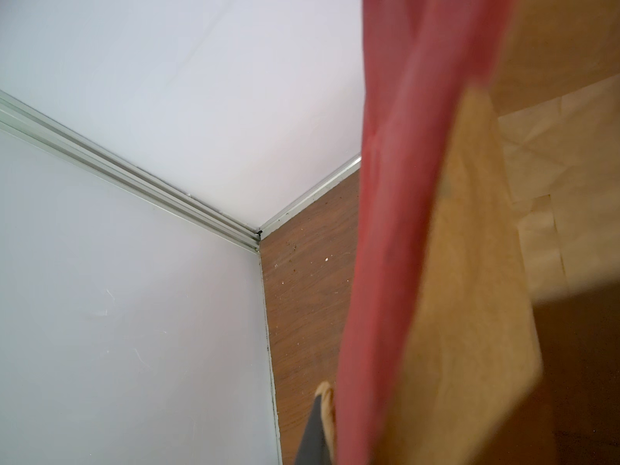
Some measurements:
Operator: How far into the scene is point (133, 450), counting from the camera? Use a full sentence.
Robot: Seen from the camera, point (133, 450) lies at a depth of 11.3 inches.
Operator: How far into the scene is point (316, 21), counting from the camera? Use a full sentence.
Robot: Seen from the camera, point (316, 21) lies at a depth of 14.0 inches.
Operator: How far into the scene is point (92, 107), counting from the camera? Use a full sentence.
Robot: Seen from the camera, point (92, 107) lies at a depth of 15.0 inches.
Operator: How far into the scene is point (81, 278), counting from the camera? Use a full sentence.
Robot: Seen from the camera, point (81, 278) lies at a depth of 12.3 inches.
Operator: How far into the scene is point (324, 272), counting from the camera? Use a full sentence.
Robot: Seen from the camera, point (324, 272) lies at a depth of 18.5 inches.
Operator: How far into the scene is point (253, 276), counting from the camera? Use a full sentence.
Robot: Seen from the camera, point (253, 276) lies at a depth of 21.1 inches.
